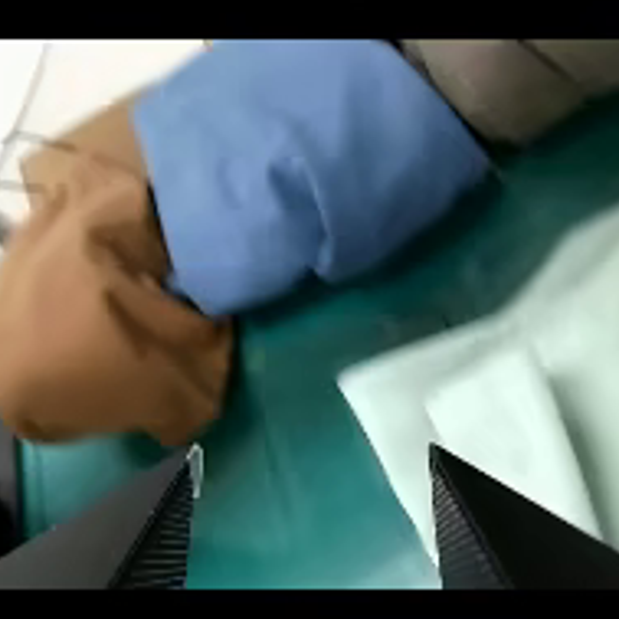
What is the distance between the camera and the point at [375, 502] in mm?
Roughly 366 mm.

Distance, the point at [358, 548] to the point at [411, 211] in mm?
Roughly 170 mm.

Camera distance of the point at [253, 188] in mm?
Roughly 407 mm.

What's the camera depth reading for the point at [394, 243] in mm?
Roughly 397 mm.

